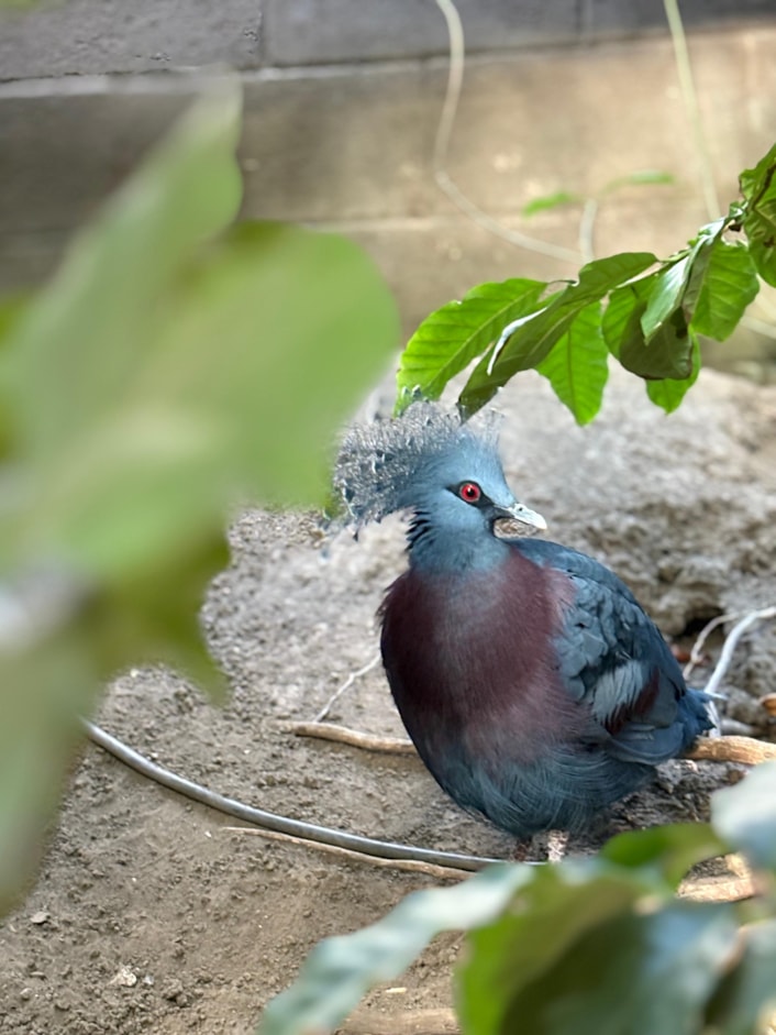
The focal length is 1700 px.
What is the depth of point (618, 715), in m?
1.665
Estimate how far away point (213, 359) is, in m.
0.786
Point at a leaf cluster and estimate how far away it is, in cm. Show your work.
Position in the image: (603, 317)
Opposite edges: (399, 389), (775, 254)
Apparent size = sqrt((775 - 399)^2 + (389 - 254)^2) = 400 px
Actual size ≈ 34.3 cm
Depth = focal length * actual size / apparent size = 1700 * 34.3 / 400 = 145.8 cm
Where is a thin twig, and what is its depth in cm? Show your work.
Position in the image: (358, 855)
Opposite edges: (224, 828), (470, 874)
Apparent size = sqrt((470 - 224)^2 + (874 - 828)^2) = 250 px
Actual size ≈ 23.7 cm
Depth = focal length * actual size / apparent size = 1700 * 23.7 / 250 = 161.2 cm
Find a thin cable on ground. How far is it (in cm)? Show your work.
Position in the image: (274, 818)
Opposite edges: (89, 736), (501, 861)
Apparent size = sqrt((501 - 89)^2 + (861 - 736)^2) = 431 px
Actual size ≈ 43.6 cm
Depth = focal length * actual size / apparent size = 1700 * 43.6 / 431 = 172.0 cm
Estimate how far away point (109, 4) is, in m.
1.172
